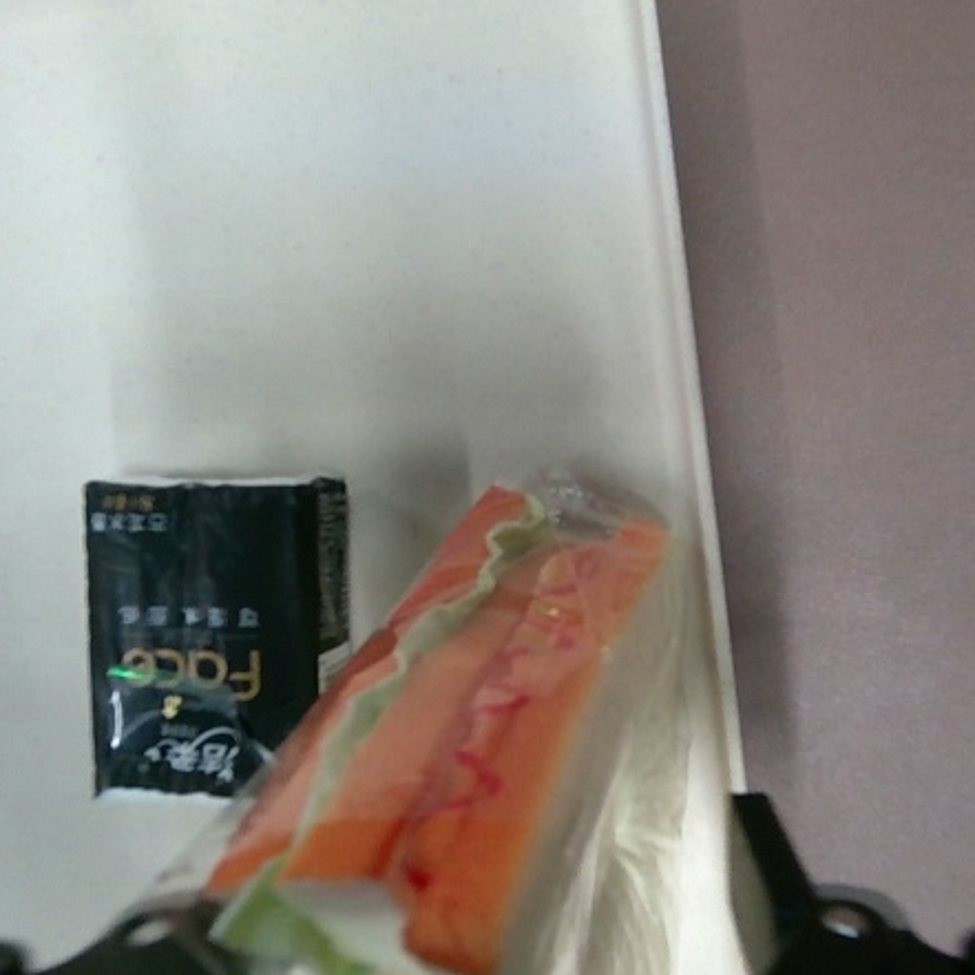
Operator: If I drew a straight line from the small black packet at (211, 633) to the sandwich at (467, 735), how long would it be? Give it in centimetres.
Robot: Straight line: 8.8 cm.
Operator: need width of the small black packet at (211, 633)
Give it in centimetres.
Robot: About 5.5 cm across.
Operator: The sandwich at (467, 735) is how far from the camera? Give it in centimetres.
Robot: 12.3 cm.
